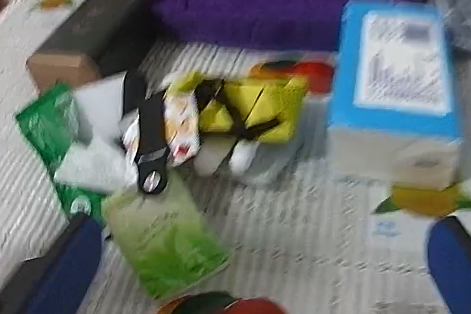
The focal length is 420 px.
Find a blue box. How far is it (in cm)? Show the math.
Pixel: (392, 100)
Edge pixels: (333, 85), (456, 99)
Size in the image = √((456 - 333)² + (99 - 85)²) = 124 px
True size ≈ 8.8 cm
Depth = focal length · true size / size in the image = 420 · 8.8 / 124 = 29.8 cm
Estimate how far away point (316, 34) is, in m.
0.406
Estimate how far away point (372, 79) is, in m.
0.295
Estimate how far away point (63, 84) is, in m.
0.330
